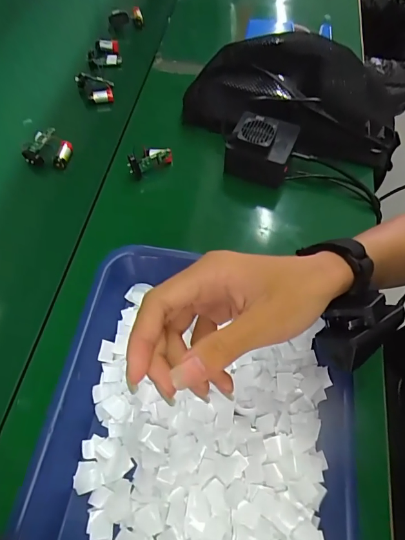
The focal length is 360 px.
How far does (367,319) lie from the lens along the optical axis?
0.812 feet

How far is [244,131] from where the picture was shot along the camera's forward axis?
0.43 m

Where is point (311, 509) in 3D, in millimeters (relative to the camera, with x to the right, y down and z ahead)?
(86, 189, 288)

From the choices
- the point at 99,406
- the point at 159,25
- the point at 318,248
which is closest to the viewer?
the point at 318,248

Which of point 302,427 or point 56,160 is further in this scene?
point 56,160

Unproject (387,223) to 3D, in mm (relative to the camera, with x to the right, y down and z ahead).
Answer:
(187, -47, 366)

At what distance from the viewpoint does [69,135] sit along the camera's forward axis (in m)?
0.60

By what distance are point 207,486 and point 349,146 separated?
0.44 metres

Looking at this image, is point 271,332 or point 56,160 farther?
point 56,160

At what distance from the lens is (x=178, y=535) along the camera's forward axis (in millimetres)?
282

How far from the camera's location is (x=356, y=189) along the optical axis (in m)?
0.46

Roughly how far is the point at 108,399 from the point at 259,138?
32.7 cm

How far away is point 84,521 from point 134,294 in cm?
19.9

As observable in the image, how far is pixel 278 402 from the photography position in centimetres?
32.9

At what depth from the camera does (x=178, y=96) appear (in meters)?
0.57

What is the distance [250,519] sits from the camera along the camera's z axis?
0.28 metres

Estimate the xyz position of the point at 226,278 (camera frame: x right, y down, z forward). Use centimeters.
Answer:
(1.4, 0.5, 20.8)

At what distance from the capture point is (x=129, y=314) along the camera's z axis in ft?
1.24

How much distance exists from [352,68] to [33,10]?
1.575 ft

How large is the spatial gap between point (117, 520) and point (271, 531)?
0.12m

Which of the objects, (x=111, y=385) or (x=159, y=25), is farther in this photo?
(x=159, y=25)

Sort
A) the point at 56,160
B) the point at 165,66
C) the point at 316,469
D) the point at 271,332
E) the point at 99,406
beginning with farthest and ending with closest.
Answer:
the point at 165,66, the point at 56,160, the point at 99,406, the point at 316,469, the point at 271,332

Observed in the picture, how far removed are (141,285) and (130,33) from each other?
20.14 inches
